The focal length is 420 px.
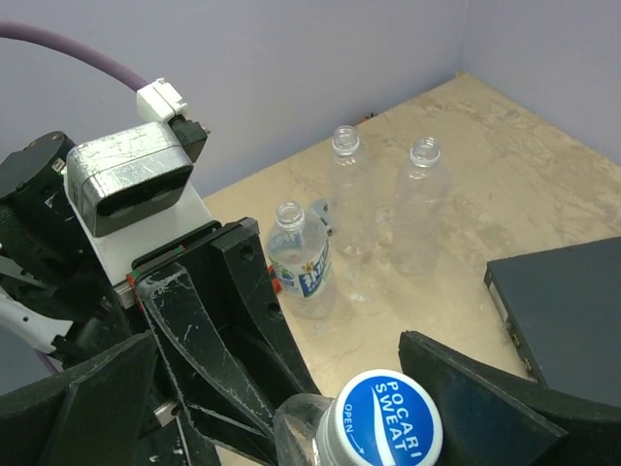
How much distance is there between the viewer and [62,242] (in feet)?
0.751

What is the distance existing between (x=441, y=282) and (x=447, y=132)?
0.318m

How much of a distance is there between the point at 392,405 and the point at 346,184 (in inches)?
17.08

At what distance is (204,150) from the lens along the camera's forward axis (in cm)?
74.8

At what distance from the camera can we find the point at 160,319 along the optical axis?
0.177m

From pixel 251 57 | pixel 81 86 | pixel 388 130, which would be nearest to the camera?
pixel 81 86

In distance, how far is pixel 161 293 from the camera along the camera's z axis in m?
0.177

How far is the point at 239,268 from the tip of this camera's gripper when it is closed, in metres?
0.063

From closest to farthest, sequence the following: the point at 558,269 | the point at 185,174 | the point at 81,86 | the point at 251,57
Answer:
the point at 185,174 < the point at 558,269 < the point at 81,86 < the point at 251,57

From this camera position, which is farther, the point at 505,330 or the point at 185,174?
the point at 505,330

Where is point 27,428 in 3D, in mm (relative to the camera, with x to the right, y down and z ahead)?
(-47, 32, 66)

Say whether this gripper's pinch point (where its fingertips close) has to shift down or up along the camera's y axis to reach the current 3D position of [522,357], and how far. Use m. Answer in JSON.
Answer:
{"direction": "down", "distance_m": 0.106}

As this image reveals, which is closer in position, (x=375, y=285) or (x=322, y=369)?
(x=322, y=369)

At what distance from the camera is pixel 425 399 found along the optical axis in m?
0.114

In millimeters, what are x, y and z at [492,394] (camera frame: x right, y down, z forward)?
(36, 32, 84)

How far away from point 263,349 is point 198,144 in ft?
0.333

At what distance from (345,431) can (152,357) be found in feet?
0.220

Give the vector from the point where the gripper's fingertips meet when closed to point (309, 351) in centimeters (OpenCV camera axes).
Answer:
(0.9, 11.9, 41.0)

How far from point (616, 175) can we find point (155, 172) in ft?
2.370

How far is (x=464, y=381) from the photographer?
0.096m

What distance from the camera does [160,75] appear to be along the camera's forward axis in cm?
62.6

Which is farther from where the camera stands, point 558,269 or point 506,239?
point 506,239

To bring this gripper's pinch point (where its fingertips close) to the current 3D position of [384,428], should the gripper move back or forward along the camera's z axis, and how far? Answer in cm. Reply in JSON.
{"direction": "back", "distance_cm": 3.6}

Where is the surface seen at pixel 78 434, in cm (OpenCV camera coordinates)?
(-4.8, 4.2, 8.3)

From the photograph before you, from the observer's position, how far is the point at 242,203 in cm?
74.7

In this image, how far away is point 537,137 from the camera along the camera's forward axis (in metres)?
0.732

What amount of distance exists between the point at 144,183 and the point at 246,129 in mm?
626
